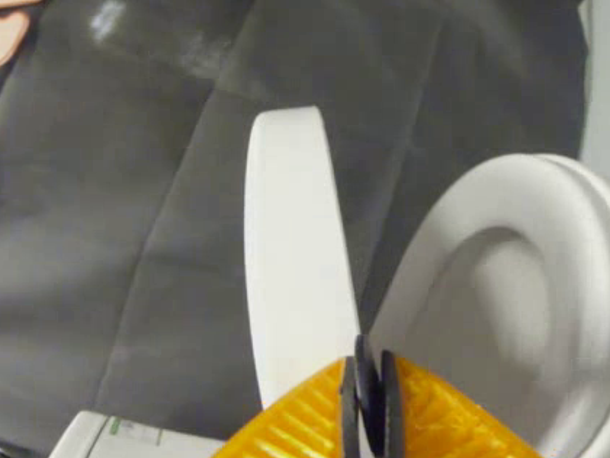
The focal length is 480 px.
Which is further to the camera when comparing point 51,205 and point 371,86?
point 371,86

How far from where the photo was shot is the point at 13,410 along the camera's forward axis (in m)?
0.605

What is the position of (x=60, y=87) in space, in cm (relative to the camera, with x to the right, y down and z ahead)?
(-39.6, -23.9, 65.3)

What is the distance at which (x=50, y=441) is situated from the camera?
1.991 ft

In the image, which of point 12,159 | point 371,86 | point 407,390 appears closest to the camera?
point 407,390

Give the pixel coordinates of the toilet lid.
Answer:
(297, 247)

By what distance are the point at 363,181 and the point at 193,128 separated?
0.280 meters

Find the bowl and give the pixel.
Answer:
(497,313)

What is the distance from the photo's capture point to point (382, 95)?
0.754m

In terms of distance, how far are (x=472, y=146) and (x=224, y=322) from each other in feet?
1.730

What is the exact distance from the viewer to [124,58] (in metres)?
0.675

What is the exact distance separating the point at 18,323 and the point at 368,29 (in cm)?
80.8

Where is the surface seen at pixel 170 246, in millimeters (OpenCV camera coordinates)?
(-199, 32, 687)

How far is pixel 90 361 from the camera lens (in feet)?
2.127

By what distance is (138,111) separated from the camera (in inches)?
26.92

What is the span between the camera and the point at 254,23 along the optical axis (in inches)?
28.36

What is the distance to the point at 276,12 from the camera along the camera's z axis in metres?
0.729

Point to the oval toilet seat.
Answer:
[577, 291]

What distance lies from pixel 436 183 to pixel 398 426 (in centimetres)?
69.5

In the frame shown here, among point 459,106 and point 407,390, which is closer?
point 407,390
